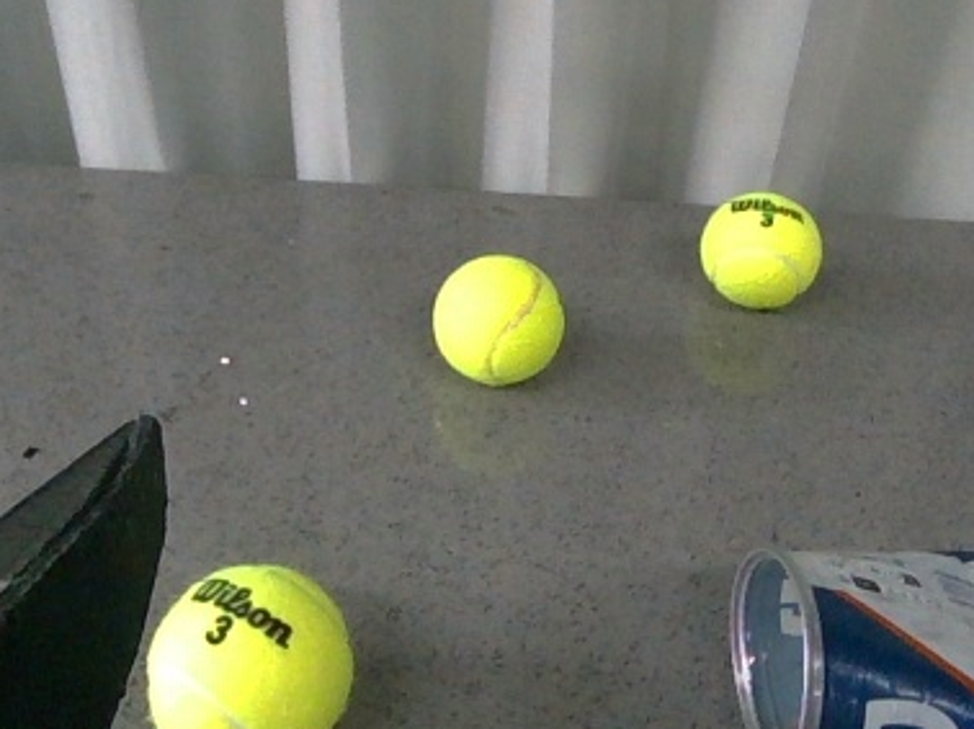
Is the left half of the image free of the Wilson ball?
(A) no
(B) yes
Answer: A
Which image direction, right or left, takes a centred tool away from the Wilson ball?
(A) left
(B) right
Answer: B
